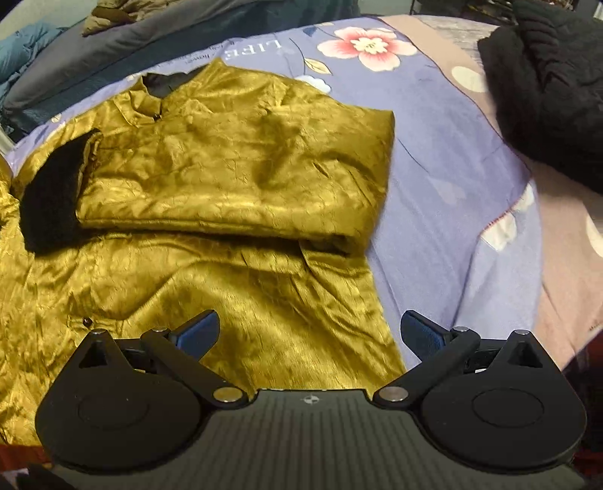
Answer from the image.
**I want the depth gap: how far behind the point at x=395, y=471 is the point at x=500, y=213 (centimetres)?**
22.3 centimetres.

**how far the point at x=384, y=442 from the point at x=395, y=471
Answer in centimetres.**
0.8 centimetres.

**Which of these two is further from the camera: the point at x=450, y=77, the point at x=359, y=132?**
The point at x=450, y=77.

**Give me the depth of the point at x=528, y=319. Answer in centimetres.**
20.5 centimetres.

**Hey, which is nearer the camera, the point at x=381, y=371 or the point at x=384, y=442?**
The point at x=384, y=442.

**How far are the point at x=381, y=371 and the point at x=450, y=77 from each other (centimetres)?**
43.1 centimetres.

